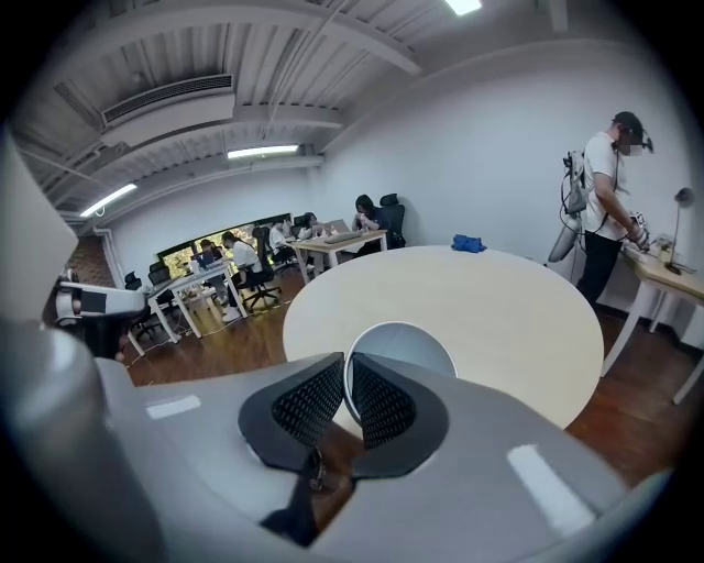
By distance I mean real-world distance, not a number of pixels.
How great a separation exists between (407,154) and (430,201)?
0.65 metres

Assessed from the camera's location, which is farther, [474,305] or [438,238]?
[438,238]

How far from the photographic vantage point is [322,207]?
3.71 meters

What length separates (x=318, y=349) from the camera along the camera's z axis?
0.29 meters

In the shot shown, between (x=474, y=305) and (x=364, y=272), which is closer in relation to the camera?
(x=474, y=305)

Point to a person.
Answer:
(611, 199)

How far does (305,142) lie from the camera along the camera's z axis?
2.91 m

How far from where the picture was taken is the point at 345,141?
235.0cm

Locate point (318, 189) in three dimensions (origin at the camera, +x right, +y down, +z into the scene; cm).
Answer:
(-78.9, -208.8, 360.4)

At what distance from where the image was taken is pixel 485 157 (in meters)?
1.05

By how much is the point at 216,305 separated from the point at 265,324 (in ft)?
5.15

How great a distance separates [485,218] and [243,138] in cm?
372.0

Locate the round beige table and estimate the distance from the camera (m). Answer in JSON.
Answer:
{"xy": [473, 291], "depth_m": 0.369}

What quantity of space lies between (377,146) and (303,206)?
2.44 m

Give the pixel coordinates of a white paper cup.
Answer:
(404,349)

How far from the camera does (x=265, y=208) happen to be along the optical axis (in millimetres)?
3378

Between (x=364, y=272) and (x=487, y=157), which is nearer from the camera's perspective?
(x=364, y=272)

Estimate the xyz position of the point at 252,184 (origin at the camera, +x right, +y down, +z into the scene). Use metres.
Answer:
(-2.183, -2.072, 3.052)

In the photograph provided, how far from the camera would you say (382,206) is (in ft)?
7.16

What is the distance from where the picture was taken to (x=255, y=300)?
2.00 meters
